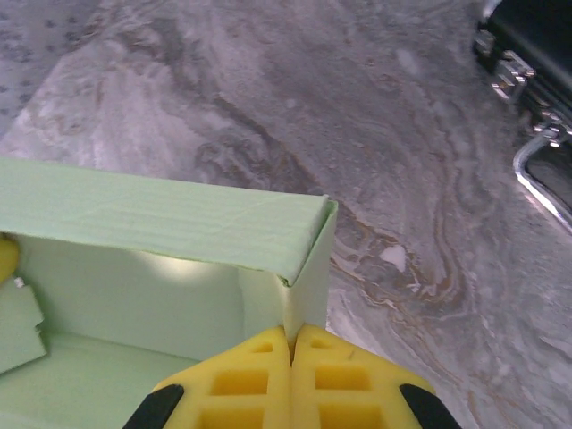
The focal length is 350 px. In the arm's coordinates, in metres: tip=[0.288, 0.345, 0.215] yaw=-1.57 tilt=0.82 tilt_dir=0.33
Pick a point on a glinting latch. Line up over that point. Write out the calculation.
Glinting latch: at (500, 67)
Spot straight below the gripper: (373, 334)
Gap right in the picture: about 0.112 m
Gap up in the picture: about 0.182 m
Picture right, in the arm's axes = (cos(yaw), sin(yaw)) = (cos(-1.57), sin(-1.57)) = (0.001, -1.000)
Picture up, in the arm's axes = (-sin(yaw), cos(yaw)) = (1.000, 0.001)
Move = gap right * picture right + gap up * picture up = 0.112 * (0.001, -1.000) + 0.182 * (1.000, 0.001) = (0.182, -0.112) m
New position = tip + move = (0.288, 0.345) + (0.182, -0.112) = (0.470, 0.233) m
Length of the move = sqrt(0.182^2 + (-0.112)^2) = 0.214 m
Already lined up (within 0.02 m)? 0.214 >= 0.02, so no
